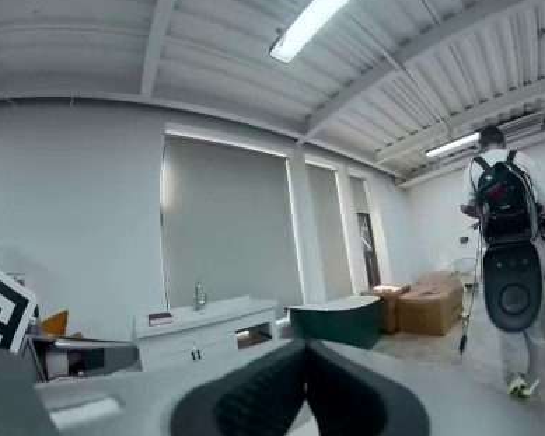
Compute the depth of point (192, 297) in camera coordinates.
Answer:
1.74 metres.
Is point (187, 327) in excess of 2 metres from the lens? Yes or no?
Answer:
No.
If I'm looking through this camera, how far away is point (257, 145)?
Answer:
2.42 metres.
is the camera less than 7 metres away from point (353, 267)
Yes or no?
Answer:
Yes.
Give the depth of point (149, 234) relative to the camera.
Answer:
1.61 metres.
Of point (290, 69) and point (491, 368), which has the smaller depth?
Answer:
Point (491, 368).
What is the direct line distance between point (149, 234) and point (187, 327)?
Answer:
0.83 metres.
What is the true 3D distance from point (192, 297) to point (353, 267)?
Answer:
2.11 metres.
